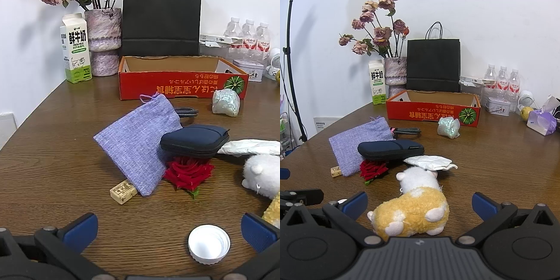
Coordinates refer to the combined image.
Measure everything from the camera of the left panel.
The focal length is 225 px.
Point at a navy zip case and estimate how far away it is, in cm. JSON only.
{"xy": [195, 140], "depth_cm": 26.2}
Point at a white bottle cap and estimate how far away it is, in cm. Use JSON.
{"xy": [209, 244], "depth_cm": 20.4}
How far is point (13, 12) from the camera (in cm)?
59.4
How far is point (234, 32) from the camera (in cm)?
73.3
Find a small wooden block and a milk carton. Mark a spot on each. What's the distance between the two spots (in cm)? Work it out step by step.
Small wooden block: at (123, 192), depth ≈ 26.2 cm
Milk carton: at (75, 49), depth ≈ 60.5 cm
Difference in the image plane ≈ 45.6 cm
Depth difference = 60.5 - 26.2 = 34.3 cm
Total distance = sqrt(difference in the image plane^2 + depth difference^2) = sqrt(45.6^2 + 34.3^2) = 57.1 cm
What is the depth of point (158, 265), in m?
0.199
